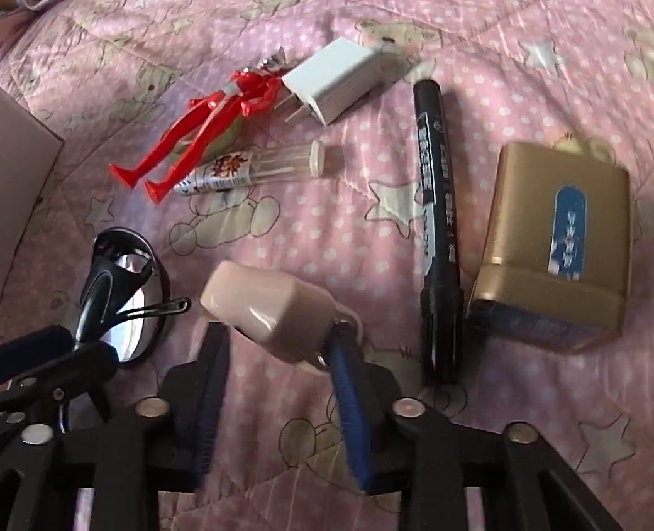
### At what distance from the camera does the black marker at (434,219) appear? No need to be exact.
Around 14 cm.

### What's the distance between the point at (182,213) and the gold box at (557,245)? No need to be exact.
Roughly 17 cm in a straight line.

